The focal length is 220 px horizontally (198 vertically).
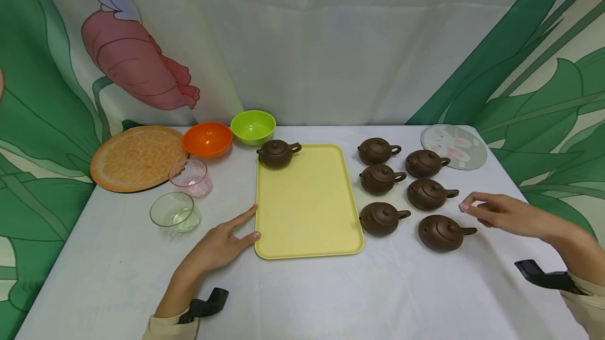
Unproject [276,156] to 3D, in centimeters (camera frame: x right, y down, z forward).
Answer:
(-5.4, -3.6, 51.8)

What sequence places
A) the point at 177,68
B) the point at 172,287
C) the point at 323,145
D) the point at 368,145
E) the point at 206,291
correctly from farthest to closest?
the point at 323,145
the point at 368,145
the point at 177,68
the point at 206,291
the point at 172,287

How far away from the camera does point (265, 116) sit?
0.580 metres

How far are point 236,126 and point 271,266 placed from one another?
1.257 ft

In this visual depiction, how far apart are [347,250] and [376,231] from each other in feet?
0.244

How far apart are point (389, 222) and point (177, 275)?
37.6cm

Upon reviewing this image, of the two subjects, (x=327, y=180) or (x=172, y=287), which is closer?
(x=172, y=287)

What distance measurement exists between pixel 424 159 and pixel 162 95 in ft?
2.092

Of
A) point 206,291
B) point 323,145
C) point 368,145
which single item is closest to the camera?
point 206,291

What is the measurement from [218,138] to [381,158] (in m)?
0.406

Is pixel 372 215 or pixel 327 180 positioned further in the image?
pixel 327 180

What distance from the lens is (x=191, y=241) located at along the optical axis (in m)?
0.438

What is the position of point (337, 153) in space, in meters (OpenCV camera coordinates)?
(0.101, -0.050, 0.581)

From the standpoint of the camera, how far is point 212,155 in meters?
0.548

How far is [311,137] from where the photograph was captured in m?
0.620

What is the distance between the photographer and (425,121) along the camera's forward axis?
66.6cm

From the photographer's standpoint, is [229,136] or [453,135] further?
[453,135]

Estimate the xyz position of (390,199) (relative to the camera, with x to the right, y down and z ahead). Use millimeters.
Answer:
(210, 76, 512)

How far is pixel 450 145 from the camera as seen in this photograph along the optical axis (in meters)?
0.621

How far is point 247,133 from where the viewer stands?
0.592 m

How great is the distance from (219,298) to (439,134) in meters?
0.705

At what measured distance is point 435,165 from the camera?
525mm

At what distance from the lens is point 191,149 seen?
53.7cm
